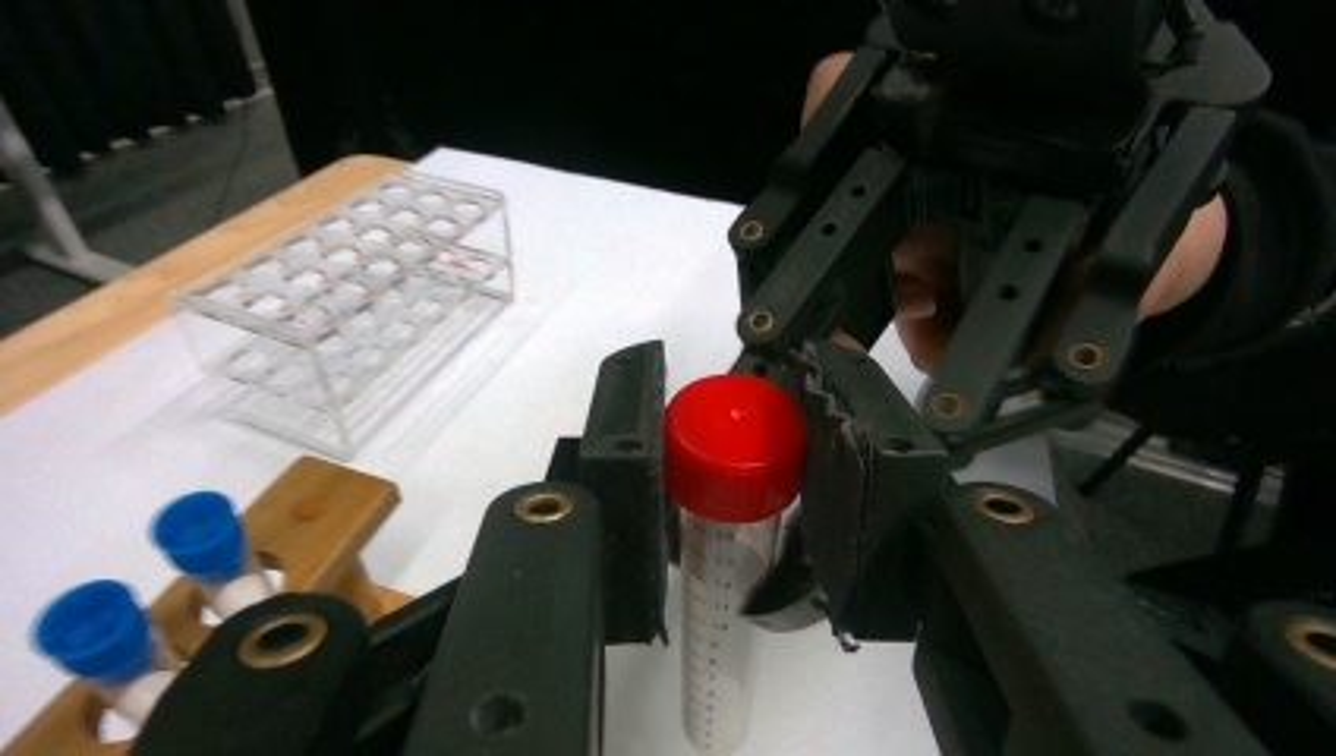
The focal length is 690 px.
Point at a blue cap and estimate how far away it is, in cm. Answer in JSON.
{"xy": [96, 637], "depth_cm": 13.2}
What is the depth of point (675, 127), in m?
0.938
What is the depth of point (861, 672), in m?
0.259
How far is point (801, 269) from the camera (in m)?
0.146
